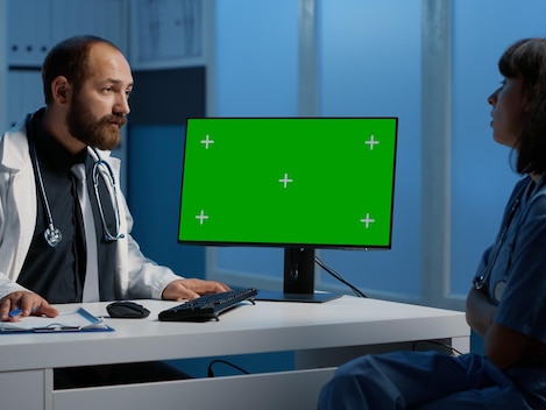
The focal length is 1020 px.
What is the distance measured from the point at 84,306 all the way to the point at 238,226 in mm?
457

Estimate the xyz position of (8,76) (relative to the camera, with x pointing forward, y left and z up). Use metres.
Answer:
(4.39, 1.13, 0.55)

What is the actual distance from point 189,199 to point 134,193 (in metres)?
2.34

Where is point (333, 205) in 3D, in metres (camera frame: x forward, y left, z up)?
(2.44, -0.14, 0.00)

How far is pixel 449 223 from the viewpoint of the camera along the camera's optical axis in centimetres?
333

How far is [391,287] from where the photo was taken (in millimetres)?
3562

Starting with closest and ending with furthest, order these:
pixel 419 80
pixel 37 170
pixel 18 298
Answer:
1. pixel 18 298
2. pixel 37 170
3. pixel 419 80

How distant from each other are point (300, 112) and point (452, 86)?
2.39 feet

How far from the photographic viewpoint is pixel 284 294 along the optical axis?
8.04ft

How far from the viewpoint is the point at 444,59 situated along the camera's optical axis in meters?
3.30

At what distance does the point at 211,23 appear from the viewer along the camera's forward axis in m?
4.33

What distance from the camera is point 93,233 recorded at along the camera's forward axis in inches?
99.2

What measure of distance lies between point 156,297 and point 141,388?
615 millimetres

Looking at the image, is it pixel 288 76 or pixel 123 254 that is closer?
pixel 123 254

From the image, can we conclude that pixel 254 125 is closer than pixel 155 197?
Yes

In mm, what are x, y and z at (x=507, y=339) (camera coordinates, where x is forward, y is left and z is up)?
(1640, -377, -217)

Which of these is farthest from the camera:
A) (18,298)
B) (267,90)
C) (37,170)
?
(267,90)

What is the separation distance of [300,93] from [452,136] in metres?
0.75

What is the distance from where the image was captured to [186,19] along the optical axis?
14.6 feet

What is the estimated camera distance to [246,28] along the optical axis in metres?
4.21

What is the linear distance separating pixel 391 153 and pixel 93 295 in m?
0.81

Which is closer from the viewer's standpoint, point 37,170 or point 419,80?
point 37,170

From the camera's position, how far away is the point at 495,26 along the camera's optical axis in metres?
3.16
